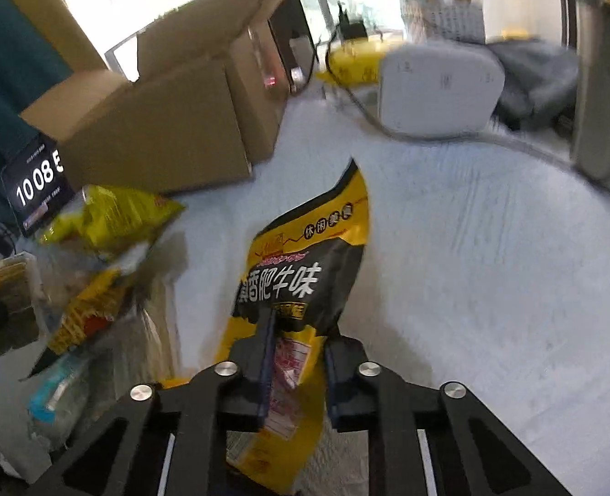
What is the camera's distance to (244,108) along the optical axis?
23.4 centimetres

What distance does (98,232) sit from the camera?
186 mm

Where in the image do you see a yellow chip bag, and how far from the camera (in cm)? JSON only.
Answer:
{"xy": [117, 217], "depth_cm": 19.6}

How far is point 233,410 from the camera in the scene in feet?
0.215

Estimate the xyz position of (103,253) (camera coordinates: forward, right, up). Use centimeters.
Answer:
(20.0, -17.5, -0.6)

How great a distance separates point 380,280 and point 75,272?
0.255 meters

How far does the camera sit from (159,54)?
0.376m

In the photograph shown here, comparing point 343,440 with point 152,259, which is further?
point 152,259

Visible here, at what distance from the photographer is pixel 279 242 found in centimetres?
13.6

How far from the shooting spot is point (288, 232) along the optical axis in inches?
5.24

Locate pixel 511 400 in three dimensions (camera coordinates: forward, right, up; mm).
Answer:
(100, 107, -79)

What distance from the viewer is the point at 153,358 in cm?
15.3

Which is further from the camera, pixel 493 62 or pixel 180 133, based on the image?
pixel 180 133

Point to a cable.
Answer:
(459, 138)

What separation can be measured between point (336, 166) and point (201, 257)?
0.147 m

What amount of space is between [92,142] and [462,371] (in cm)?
39.4

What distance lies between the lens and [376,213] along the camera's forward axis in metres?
0.205

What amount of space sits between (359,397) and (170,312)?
0.173 meters

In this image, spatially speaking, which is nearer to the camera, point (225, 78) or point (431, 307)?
point (431, 307)
